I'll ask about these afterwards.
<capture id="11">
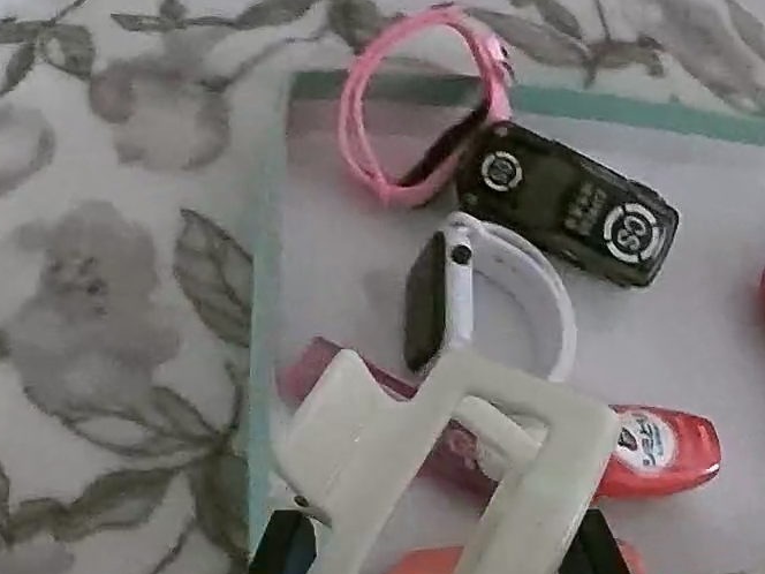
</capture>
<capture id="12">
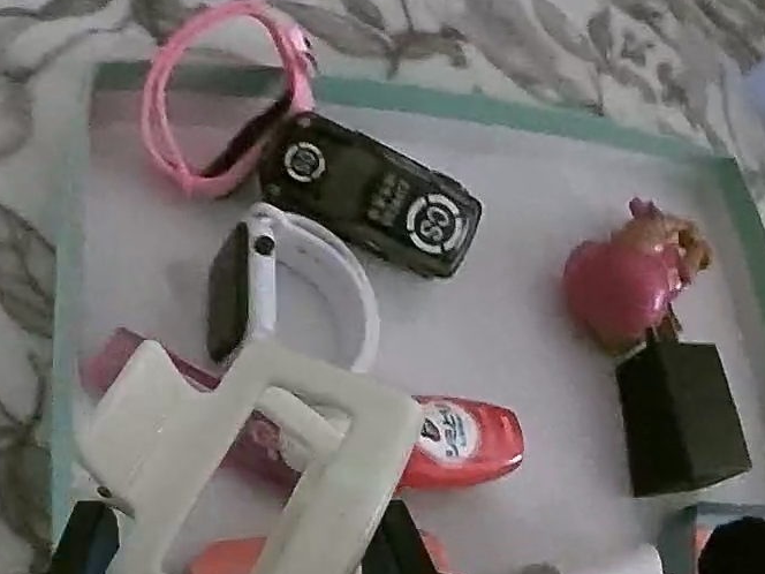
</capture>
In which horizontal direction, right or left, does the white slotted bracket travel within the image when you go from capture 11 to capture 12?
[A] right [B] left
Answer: [B] left
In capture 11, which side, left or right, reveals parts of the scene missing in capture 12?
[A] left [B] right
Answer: [A] left
